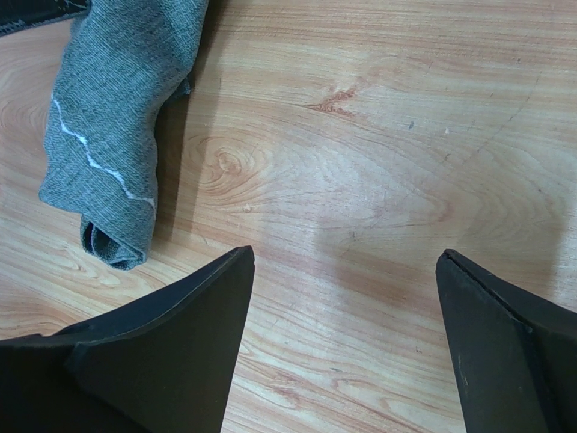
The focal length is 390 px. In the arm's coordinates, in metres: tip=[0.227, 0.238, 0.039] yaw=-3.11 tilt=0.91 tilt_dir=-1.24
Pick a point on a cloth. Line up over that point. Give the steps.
Cloth: at (131, 49)
Spot straight below the gripper: (364, 251)
Error right in the picture ≈ -0.098 m
Error up in the picture ≈ 0.092 m
Picture right, in the arm's axes = (cos(yaw), sin(yaw)) = (cos(-3.11), sin(-3.11)) = (-1.000, -0.032)
Picture up, in the arm's axes = (-sin(yaw), cos(yaw)) = (0.032, -1.000)
Move = error right · picture right + error up · picture up = -0.098 · (-1.000, -0.032) + 0.092 · (0.032, -1.000) = (0.101, -0.089) m
New position = tip + move = (0.227, 0.238) + (0.101, -0.089) = (0.328, 0.149) m
Length of the move = √(0.101² + (-0.089)²) = 0.135 m
Lined up before the move (within 0.02 m)? 0.135 ≥ 0.02, so no
